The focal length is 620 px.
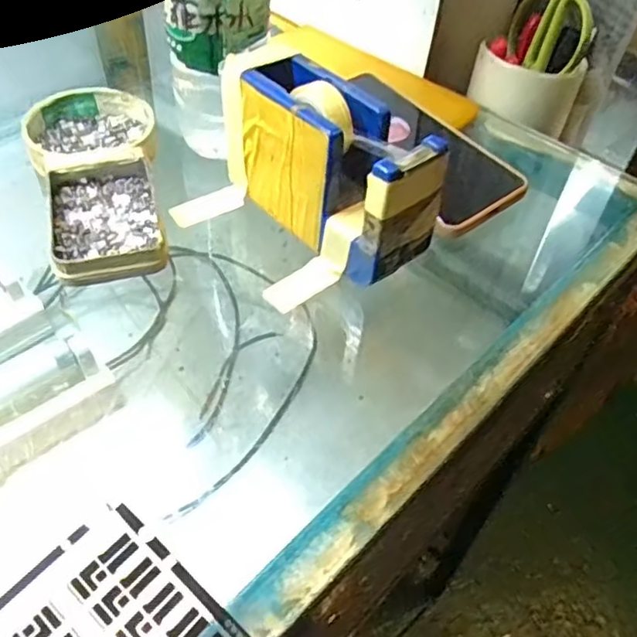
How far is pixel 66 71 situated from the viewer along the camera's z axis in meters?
0.740

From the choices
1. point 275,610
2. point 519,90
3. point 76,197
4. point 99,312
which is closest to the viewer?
point 275,610

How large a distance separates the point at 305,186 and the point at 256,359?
0.706ft

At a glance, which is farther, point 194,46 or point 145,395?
point 145,395

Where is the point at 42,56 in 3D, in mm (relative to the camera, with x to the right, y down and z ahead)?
(-322, -304, 721)

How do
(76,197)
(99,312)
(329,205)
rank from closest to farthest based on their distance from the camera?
(329,205), (76,197), (99,312)

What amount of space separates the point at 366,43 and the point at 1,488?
44.3cm

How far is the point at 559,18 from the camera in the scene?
18.61 inches

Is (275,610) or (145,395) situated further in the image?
(145,395)

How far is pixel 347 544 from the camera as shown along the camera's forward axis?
0.255m

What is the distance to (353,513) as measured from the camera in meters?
0.264

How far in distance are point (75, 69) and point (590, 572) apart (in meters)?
1.079

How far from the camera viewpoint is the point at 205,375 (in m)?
0.507

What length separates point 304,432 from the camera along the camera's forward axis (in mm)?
474

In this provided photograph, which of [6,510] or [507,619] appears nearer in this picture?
[6,510]

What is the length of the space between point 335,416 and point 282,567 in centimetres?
24.1

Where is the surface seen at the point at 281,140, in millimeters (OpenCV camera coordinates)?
(-20, -96, 334)

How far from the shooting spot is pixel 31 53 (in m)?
0.713

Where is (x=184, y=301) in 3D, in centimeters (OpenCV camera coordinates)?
(-12.1, -1.5, 55.7)

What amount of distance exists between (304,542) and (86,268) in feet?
0.598

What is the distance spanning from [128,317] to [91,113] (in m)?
0.181

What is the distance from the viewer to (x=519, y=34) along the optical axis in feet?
1.680

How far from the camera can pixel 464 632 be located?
3.138 feet
